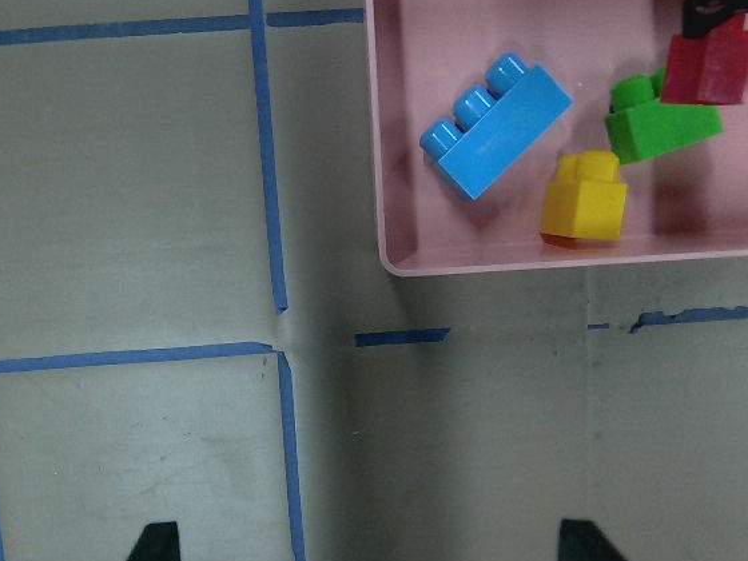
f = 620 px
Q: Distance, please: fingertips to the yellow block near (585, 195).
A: approximately 32 cm
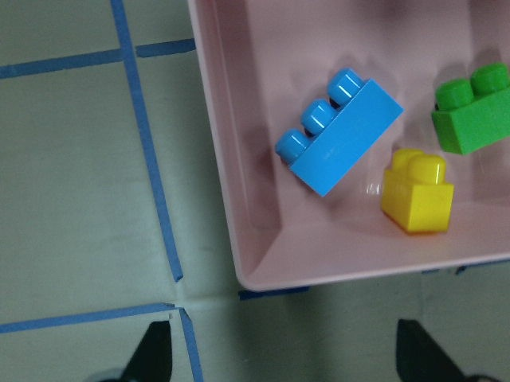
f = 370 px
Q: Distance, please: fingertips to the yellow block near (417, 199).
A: approximately 17 cm
